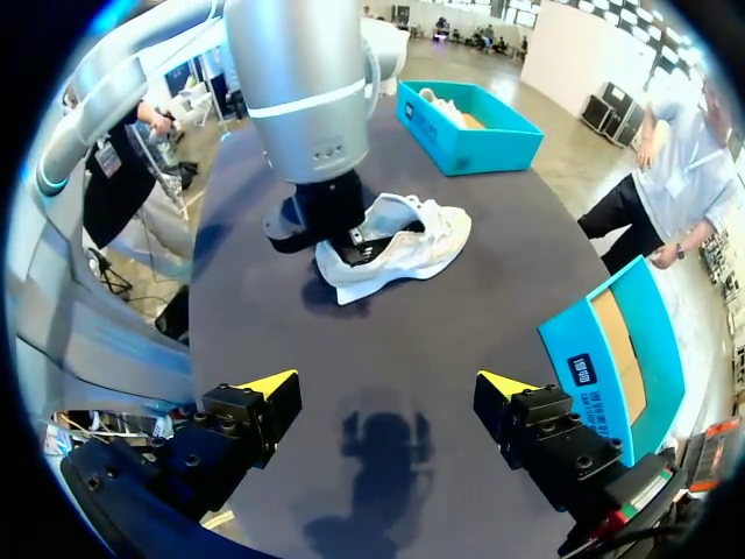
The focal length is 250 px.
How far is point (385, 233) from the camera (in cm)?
39.4
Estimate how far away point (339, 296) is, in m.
0.39
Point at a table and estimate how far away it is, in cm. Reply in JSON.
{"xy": [489, 316], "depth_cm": 40.3}
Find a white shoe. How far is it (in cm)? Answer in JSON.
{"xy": [408, 239], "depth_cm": 34.1}
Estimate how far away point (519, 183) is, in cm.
56.9
